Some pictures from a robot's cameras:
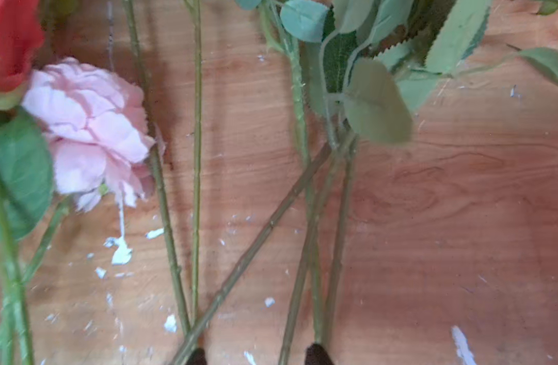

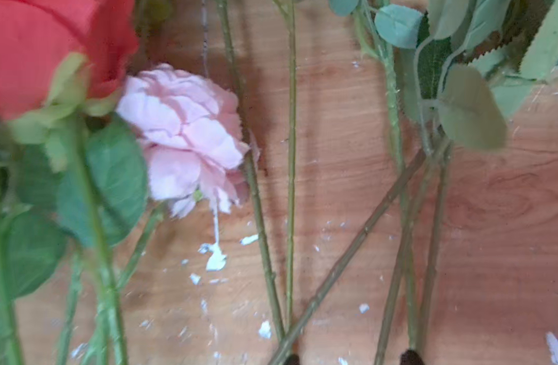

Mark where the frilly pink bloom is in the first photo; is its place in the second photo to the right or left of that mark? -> right
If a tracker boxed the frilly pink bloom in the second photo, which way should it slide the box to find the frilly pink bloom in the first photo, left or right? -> left
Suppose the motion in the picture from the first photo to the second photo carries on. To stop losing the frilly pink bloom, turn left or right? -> right
